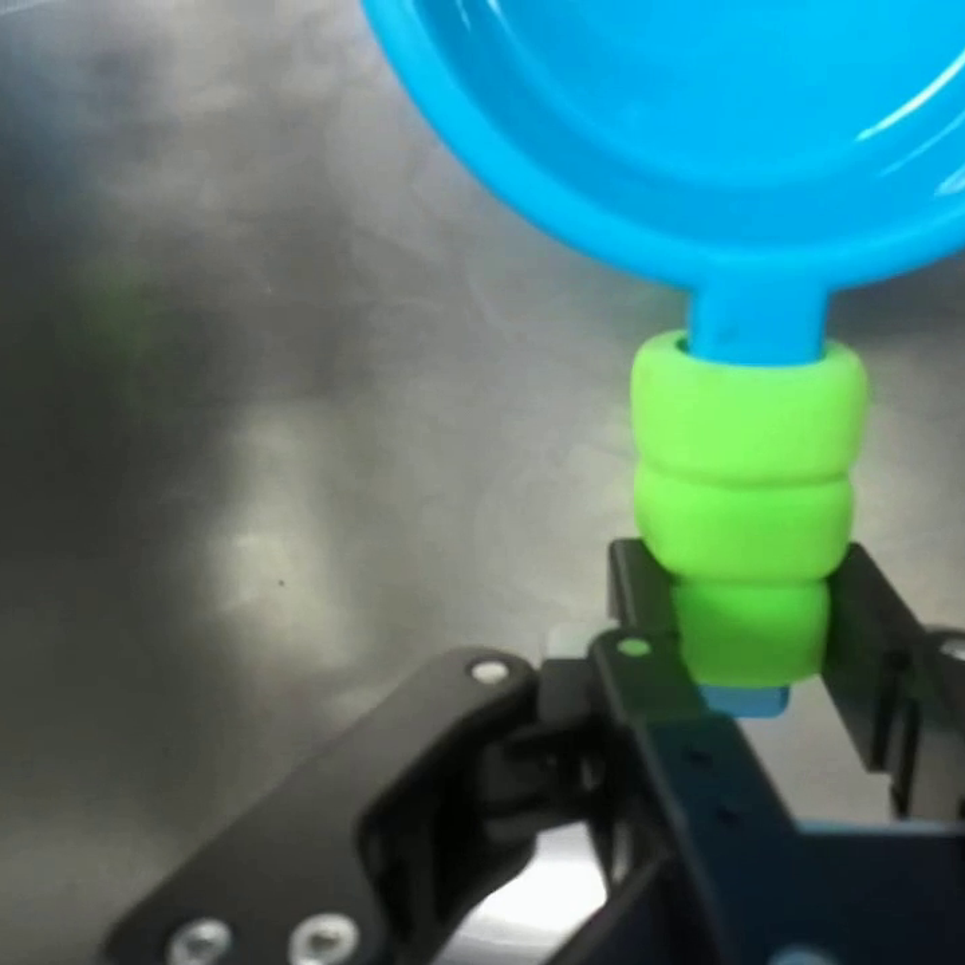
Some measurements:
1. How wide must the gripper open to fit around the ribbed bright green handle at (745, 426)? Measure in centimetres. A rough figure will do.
3 cm, roughly.
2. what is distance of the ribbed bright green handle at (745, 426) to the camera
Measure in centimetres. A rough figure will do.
About 14 cm from the camera.
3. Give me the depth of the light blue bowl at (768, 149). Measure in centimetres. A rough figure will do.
15 cm from the camera.
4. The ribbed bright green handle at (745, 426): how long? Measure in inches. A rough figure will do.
Best guess, 2 in.
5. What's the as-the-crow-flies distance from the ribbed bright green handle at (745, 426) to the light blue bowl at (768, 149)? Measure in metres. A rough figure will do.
Roughly 0.04 m.
